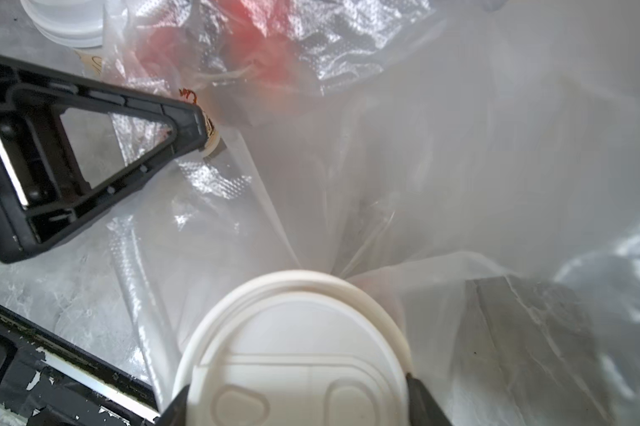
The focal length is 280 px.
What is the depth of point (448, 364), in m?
0.265
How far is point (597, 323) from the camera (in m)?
0.263
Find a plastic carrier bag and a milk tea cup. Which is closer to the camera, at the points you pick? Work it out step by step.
Plastic carrier bag: pixel (384, 173), depth ≈ 30.6 cm
Milk tea cup: pixel (296, 333), depth ≈ 8.4 cm
Compare the depths: 8.4 < 30.6
Answer: milk tea cup
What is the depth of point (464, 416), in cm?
25.6
